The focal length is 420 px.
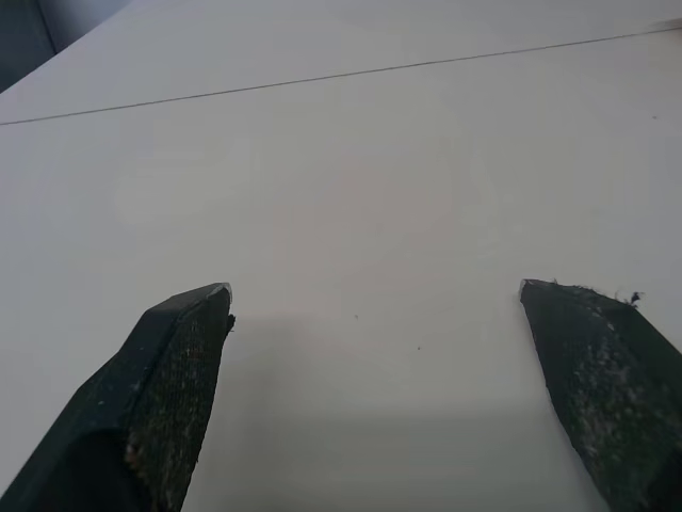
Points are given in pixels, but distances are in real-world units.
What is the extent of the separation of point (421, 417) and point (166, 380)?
5.4 centimetres

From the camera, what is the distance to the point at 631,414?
0.06 m

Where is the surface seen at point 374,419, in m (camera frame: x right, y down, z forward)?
(0.007, 0.035, 0.092)

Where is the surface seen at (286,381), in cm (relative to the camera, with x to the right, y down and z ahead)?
(-1.3, 2.9, 10.0)

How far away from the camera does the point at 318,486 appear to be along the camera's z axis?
83 mm

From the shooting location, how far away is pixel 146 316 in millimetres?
73

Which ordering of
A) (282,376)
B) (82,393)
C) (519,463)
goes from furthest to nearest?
(282,376)
(519,463)
(82,393)

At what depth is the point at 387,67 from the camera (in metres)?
0.23

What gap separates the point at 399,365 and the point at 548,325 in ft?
0.11

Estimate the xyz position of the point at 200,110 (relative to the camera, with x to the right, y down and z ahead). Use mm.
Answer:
(-77, -83, 230)

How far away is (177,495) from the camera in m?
0.07

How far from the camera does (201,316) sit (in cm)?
8.0

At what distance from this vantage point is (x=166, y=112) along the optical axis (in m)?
0.24

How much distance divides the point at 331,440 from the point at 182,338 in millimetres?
40

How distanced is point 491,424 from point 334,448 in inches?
1.33

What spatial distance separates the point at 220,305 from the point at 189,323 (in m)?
0.01

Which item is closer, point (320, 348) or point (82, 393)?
point (82, 393)

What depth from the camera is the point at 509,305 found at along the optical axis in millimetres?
105

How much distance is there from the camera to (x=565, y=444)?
8.2 centimetres

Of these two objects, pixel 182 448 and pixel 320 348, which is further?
pixel 320 348

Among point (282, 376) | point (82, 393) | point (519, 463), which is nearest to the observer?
point (82, 393)
